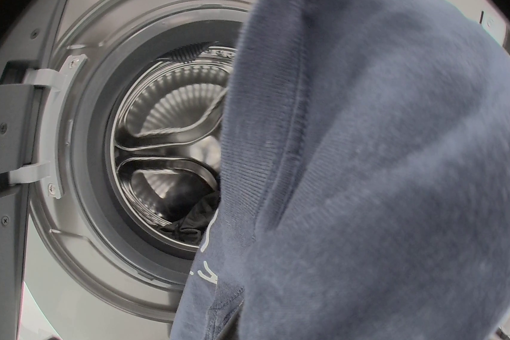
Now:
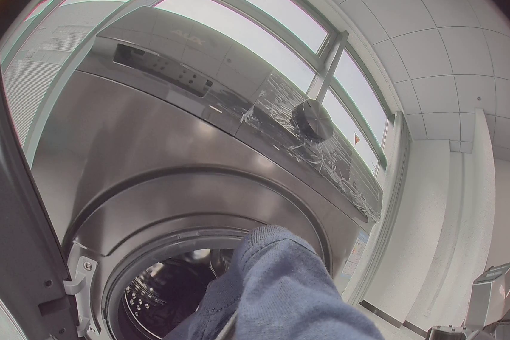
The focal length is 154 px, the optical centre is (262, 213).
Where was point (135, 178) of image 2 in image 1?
out of view
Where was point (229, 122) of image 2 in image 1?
out of view
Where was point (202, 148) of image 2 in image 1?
out of view
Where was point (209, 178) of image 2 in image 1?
out of view
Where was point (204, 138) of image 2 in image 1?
out of view
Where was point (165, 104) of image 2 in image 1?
out of view
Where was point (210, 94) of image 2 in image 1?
out of view
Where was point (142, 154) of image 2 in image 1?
out of view
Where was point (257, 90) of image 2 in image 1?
out of view
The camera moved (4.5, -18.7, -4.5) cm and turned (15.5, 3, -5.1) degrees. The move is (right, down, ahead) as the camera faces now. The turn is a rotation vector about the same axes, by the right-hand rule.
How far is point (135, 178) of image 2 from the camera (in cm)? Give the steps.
Match in image 1: out of view, so can't triangulate
Depth by eye: about 11.8 cm
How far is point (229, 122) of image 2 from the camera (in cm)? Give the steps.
Match in image 1: out of view, so can't triangulate
Depth by eye: about 14.1 cm
